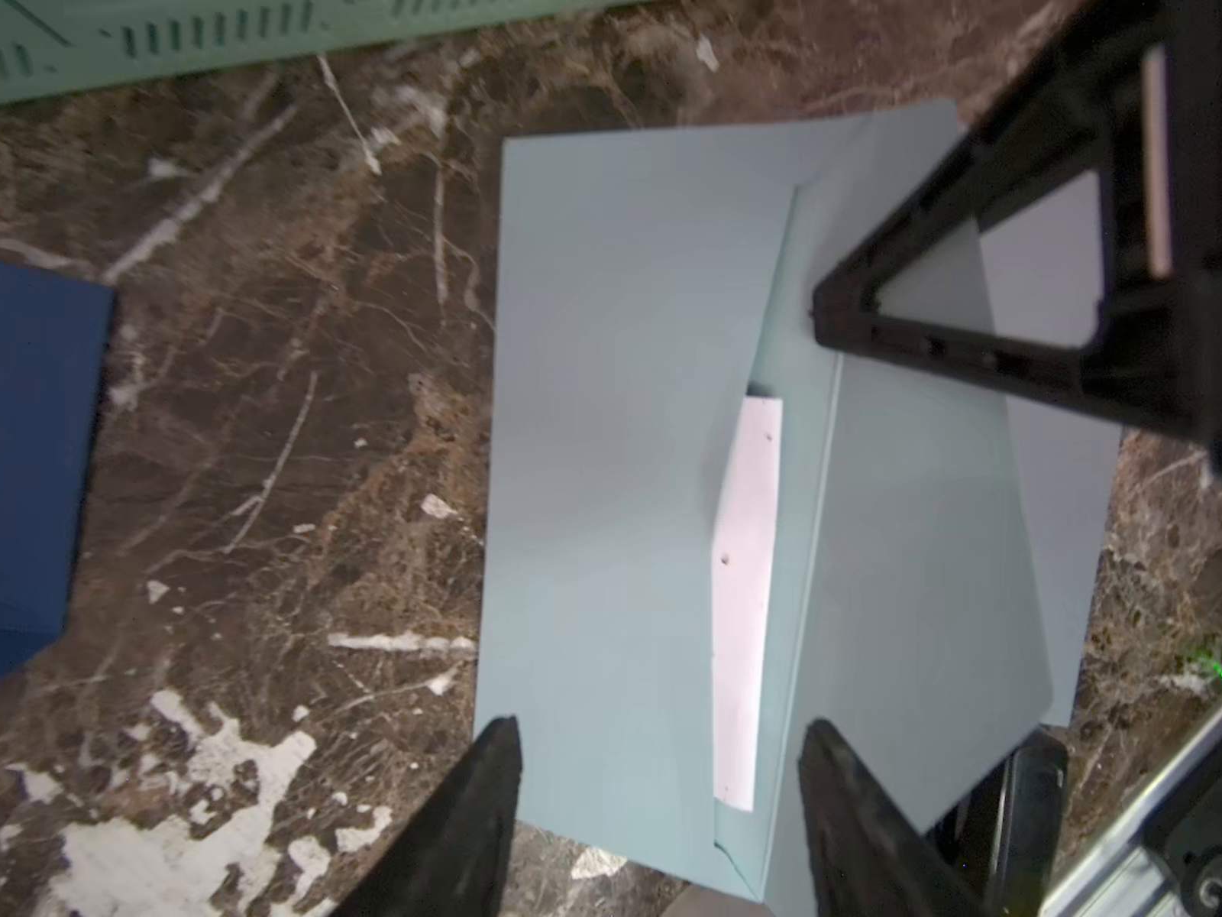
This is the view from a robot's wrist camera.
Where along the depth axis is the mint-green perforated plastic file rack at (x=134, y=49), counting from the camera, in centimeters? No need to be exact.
Approximately 15 centimeters.

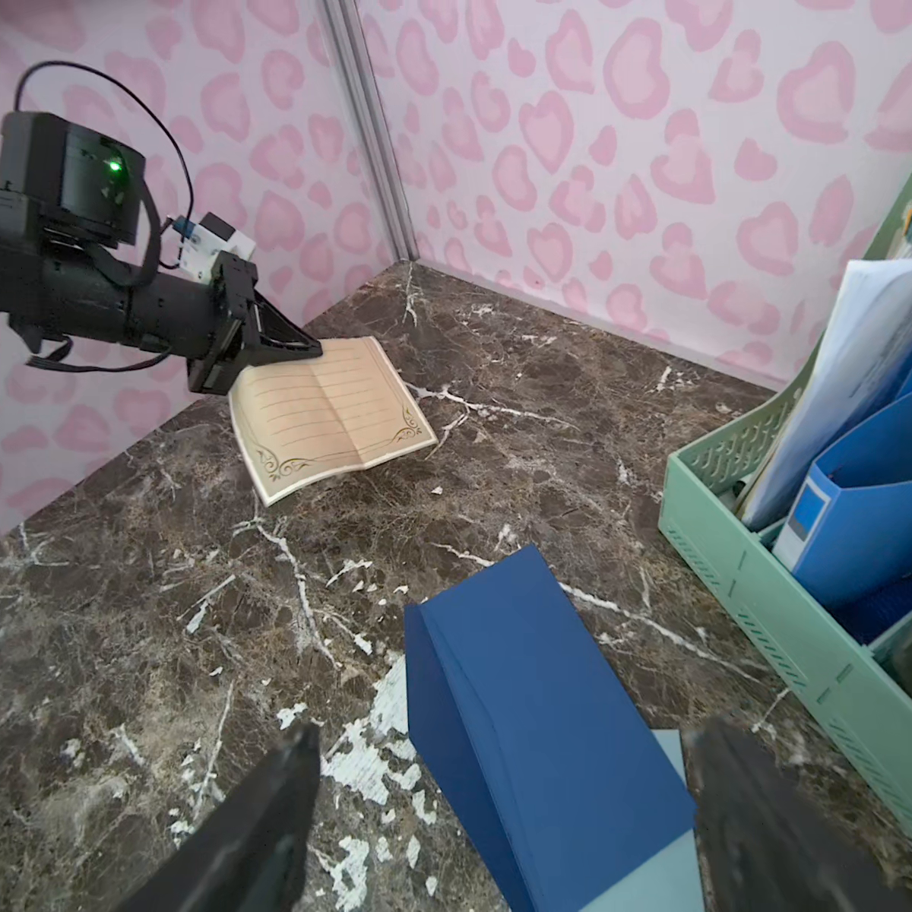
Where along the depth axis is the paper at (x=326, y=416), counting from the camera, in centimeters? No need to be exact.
Approximately 44 centimeters.

